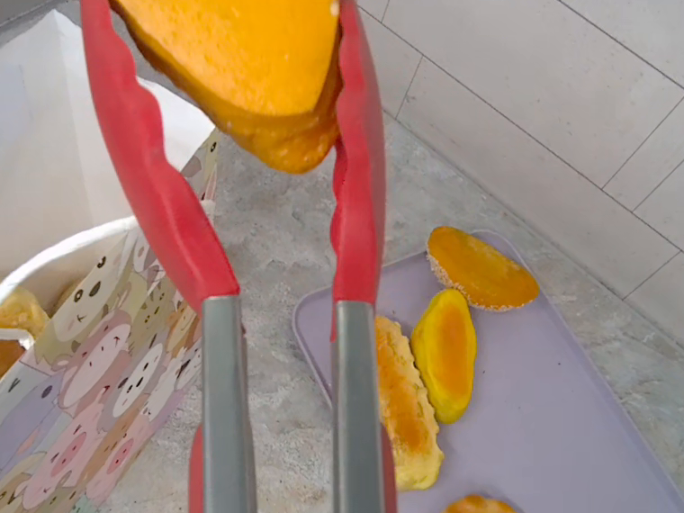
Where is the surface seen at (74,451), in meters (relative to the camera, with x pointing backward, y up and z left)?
(-0.320, -0.103, 0.150)

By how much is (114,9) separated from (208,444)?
0.265ft

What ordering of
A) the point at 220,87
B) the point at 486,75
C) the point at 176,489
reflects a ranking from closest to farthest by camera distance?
the point at 220,87
the point at 176,489
the point at 486,75

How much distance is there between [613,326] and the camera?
666 mm

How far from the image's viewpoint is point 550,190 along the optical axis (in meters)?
0.702

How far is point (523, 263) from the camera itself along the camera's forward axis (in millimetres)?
661

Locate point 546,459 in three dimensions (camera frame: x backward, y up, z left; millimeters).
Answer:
(-558, -179, -187)

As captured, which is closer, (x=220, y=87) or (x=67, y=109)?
(x=220, y=87)

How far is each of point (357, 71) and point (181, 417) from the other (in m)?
0.429

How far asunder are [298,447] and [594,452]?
284mm

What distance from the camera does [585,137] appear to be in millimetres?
650

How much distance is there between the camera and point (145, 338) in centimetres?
34.0

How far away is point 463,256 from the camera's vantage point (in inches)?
23.32

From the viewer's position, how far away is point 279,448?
502 millimetres

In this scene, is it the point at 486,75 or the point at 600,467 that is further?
the point at 486,75

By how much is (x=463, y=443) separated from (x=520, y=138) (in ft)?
1.060

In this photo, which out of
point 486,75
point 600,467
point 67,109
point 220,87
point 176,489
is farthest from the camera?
point 486,75

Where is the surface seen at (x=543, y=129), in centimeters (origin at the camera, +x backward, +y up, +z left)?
(-67.1, 11.9, -20.7)

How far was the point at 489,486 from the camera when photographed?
0.529 m

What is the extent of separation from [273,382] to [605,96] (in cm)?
40.5

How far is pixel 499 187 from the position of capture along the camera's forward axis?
2.429ft

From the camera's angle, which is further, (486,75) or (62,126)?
(486,75)

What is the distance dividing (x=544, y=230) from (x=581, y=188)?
71 mm
